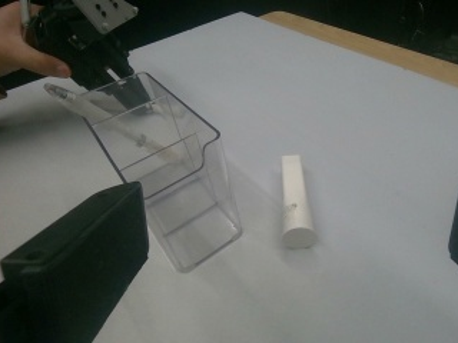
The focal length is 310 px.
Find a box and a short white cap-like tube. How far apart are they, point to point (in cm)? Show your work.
Box: at (179, 182), depth ≈ 18.2 cm
Short white cap-like tube: at (299, 237), depth ≈ 23.4 cm
Gap in the image plane ≈ 8.8 cm
Depth gap = 23.4 - 18.2 = 5.2 cm
Total distance = √(gap in the image plane² + depth gap²) = √(8.8² + 5.2²) = 10.2 cm
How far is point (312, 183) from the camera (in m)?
0.291
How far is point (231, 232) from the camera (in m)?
0.244
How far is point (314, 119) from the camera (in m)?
0.364
